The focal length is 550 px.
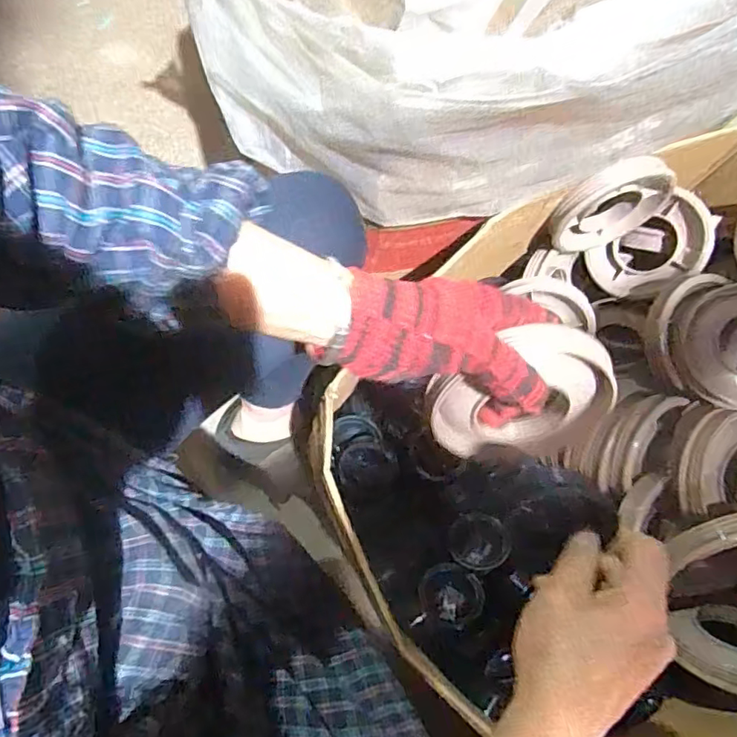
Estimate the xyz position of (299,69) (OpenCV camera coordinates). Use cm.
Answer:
(-5.3, -22.2, 41.1)

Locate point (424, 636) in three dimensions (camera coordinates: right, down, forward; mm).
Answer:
(60, 293, 604)

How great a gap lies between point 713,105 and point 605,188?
0.363 feet

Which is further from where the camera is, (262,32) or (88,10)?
(88,10)

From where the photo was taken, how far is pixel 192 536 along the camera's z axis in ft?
1.476

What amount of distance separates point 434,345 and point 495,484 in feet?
1.227

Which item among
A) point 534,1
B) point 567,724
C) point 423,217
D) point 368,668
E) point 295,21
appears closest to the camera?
point 567,724

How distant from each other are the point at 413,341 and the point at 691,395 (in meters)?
0.424

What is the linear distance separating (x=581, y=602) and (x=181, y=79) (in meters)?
1.073

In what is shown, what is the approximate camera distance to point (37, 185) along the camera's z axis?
262 mm

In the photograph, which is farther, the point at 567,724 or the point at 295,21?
the point at 295,21

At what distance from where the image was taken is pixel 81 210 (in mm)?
268

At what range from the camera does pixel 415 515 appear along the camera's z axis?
659mm

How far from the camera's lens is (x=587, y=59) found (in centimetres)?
36.8

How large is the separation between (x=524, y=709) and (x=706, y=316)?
0.470 m

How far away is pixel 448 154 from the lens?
0.432 meters

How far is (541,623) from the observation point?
31.5 centimetres

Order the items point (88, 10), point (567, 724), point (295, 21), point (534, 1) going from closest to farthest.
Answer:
1. point (567, 724)
2. point (534, 1)
3. point (295, 21)
4. point (88, 10)

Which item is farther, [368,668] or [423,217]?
[423,217]

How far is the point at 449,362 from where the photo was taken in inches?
12.90

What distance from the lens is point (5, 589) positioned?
19.7cm

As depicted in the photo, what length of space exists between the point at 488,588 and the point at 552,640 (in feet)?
1.068

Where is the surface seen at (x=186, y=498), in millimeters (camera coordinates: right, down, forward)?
(-153, 108, 445)
